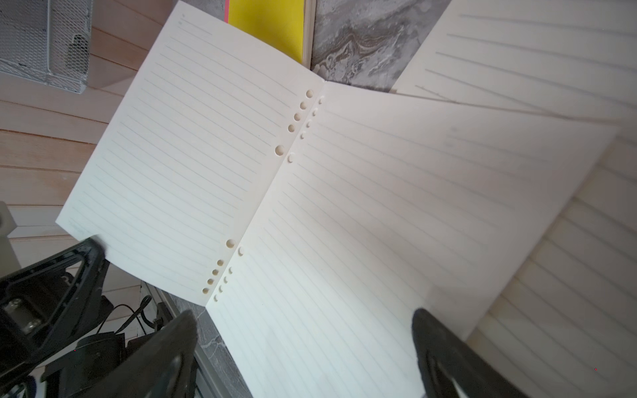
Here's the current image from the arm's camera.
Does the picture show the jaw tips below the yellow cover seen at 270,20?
yes
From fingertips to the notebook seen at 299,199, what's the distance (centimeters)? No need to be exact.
10cm
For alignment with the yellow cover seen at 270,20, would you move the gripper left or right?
left
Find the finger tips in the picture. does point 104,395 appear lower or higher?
lower
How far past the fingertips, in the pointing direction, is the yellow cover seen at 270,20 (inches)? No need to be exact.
8in
